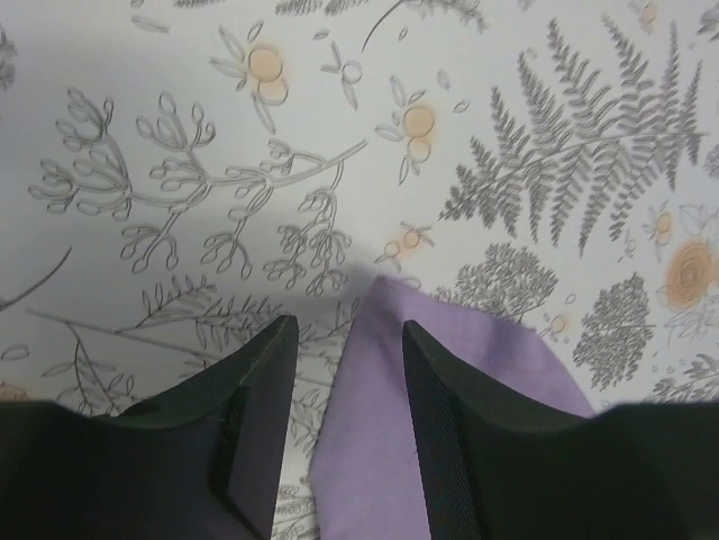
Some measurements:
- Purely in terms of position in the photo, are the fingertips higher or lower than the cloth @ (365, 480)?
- higher
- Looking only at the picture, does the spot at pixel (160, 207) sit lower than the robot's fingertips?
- no
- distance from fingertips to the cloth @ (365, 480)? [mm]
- 81 millimetres
